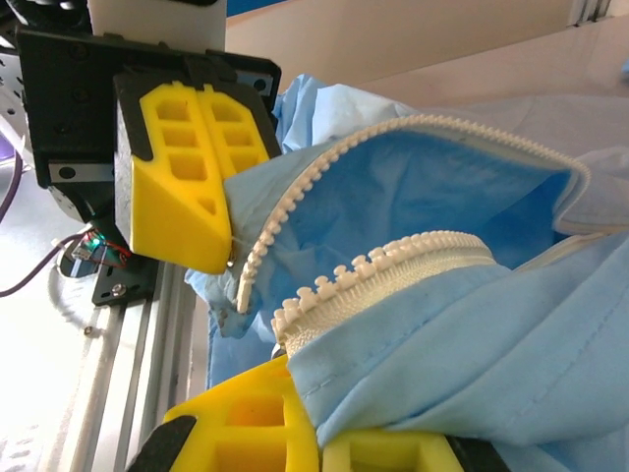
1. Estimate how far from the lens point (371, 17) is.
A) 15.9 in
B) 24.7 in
B
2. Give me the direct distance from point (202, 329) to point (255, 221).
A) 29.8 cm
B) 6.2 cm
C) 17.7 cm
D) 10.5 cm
A
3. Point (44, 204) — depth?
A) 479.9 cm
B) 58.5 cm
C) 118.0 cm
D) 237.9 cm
B
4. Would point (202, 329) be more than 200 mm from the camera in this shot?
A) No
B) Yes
B
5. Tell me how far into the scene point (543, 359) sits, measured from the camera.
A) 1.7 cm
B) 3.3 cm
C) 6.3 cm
C
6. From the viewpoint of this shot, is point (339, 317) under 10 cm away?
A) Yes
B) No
A
